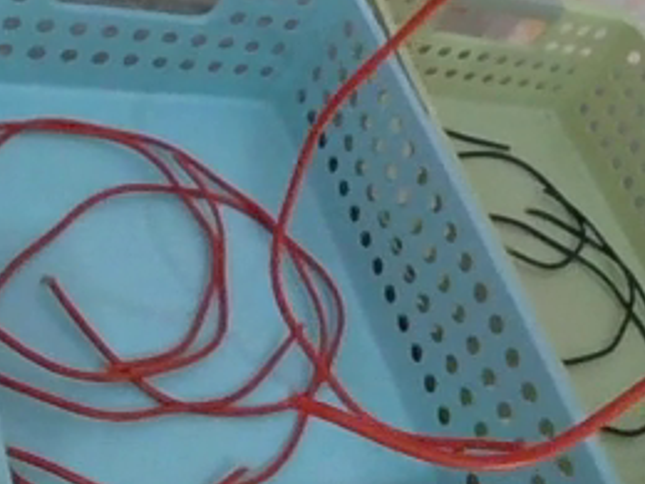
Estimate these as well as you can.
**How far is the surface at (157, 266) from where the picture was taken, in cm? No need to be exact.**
41

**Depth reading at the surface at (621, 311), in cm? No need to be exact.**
54

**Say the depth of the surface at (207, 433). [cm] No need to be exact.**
38

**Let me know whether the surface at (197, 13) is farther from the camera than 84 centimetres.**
no

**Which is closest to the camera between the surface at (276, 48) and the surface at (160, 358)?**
surface at (160, 358)

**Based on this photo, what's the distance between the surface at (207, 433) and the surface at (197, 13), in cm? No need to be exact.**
20

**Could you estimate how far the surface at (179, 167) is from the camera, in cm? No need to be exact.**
45

